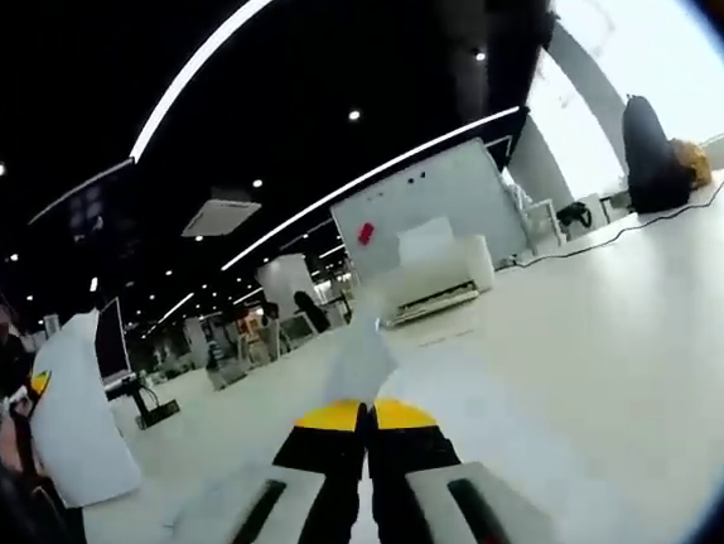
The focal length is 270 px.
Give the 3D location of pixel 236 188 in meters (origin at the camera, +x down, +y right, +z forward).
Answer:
(-1.186, -1.771, 3.330)

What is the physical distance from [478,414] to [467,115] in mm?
4358

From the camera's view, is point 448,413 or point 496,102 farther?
point 496,102

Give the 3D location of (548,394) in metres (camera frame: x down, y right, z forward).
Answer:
(0.097, 0.150, 0.158)

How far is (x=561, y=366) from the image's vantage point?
18.1 centimetres

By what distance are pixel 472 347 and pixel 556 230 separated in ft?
6.449

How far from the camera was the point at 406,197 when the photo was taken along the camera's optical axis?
127.2 cm

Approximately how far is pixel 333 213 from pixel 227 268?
5.009 metres

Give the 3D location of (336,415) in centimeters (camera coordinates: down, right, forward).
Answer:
(5.7, -1.0, 9.3)

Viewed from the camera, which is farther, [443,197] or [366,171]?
[366,171]

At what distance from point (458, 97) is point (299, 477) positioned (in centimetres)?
401.2

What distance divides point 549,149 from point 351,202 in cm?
396.7

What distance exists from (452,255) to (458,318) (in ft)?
0.756

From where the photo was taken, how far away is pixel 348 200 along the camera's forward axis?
1399 mm

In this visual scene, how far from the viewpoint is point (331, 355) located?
68.8 cm

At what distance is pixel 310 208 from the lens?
4.830 metres

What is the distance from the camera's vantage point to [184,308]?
4.799 metres

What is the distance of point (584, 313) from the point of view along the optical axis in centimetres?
24.4

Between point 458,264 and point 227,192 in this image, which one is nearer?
point 458,264

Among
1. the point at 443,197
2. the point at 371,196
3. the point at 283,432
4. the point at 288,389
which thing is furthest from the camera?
the point at 371,196

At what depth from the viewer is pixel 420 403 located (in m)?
0.252

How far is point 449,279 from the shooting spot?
744 millimetres

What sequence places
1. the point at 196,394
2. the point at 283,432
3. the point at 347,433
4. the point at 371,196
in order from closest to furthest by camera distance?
the point at 347,433, the point at 283,432, the point at 371,196, the point at 196,394
